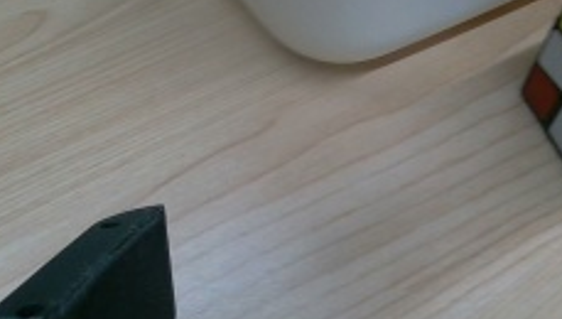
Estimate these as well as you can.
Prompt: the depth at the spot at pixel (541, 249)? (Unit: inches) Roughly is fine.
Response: 6

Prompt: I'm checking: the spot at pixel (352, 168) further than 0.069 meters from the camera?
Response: yes

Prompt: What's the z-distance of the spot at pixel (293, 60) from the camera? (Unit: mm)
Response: 200

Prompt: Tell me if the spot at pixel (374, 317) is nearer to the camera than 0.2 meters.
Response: yes

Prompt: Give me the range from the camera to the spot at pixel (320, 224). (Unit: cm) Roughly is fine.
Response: 16

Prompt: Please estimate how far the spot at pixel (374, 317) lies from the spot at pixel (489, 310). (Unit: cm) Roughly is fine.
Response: 3

